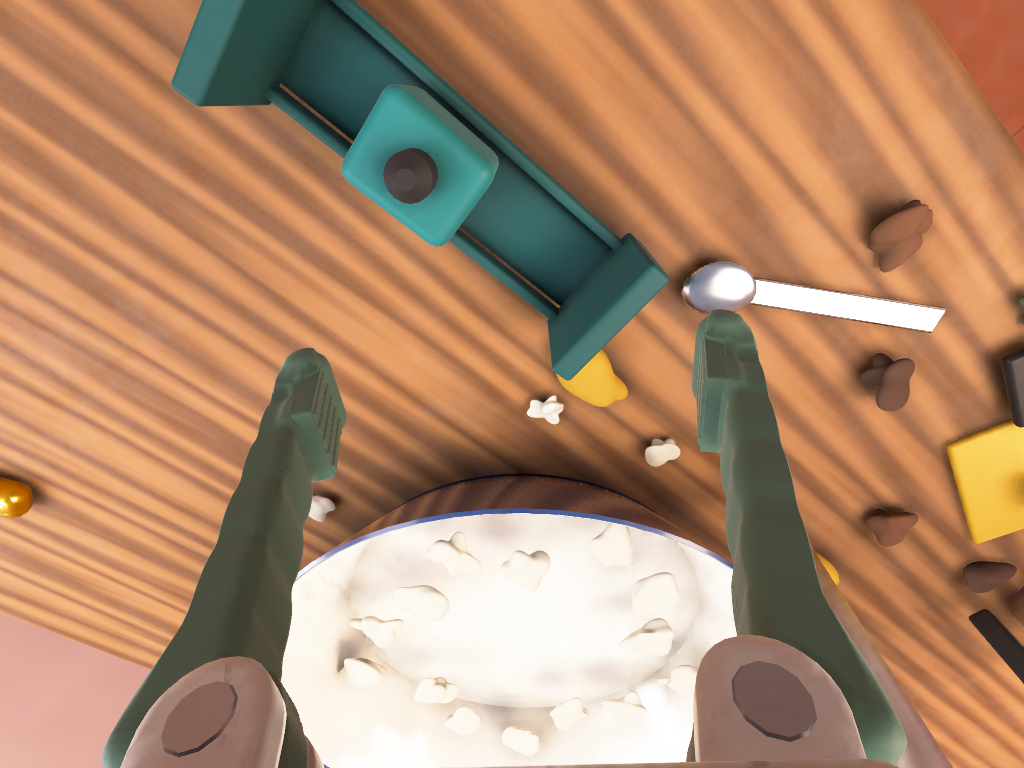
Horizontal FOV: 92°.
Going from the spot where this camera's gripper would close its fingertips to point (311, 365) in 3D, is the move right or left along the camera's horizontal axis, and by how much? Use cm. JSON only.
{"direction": "left", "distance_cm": 6.6}

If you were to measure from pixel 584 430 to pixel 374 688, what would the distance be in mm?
452

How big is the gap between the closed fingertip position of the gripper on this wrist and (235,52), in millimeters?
222

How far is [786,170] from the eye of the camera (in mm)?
347

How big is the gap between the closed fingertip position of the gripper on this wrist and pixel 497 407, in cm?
27.6

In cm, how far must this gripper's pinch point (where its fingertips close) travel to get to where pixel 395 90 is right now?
16.1

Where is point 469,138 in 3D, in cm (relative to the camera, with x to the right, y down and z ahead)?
(-2.3, -13.4, 27.0)

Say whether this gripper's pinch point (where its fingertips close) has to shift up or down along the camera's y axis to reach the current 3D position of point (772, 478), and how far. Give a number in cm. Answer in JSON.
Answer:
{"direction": "down", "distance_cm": 2.4}

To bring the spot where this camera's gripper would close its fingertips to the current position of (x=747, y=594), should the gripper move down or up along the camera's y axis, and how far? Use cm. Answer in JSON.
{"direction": "down", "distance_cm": 4.0}

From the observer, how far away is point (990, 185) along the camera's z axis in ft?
1.14

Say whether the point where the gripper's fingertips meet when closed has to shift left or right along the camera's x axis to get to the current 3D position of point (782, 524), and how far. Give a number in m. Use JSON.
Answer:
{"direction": "right", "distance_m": 0.049}

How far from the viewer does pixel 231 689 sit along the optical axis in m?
0.07

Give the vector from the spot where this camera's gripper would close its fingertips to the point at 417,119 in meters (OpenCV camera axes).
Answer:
(-0.047, -0.125, 0.067)

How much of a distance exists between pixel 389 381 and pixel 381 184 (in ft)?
0.70

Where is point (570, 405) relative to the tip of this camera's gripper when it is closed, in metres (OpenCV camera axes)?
(0.053, 0.025, 0.272)

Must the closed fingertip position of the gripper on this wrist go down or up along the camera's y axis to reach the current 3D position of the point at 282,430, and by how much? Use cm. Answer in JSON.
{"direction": "down", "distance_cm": 1.8}

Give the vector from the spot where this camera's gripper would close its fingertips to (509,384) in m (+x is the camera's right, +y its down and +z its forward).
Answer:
(-0.002, 0.006, 0.262)

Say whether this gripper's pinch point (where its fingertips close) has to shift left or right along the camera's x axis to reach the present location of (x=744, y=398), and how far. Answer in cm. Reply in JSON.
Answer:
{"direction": "right", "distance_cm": 6.0}

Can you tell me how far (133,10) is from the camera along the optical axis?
12.21 inches

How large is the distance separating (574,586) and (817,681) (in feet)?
1.75
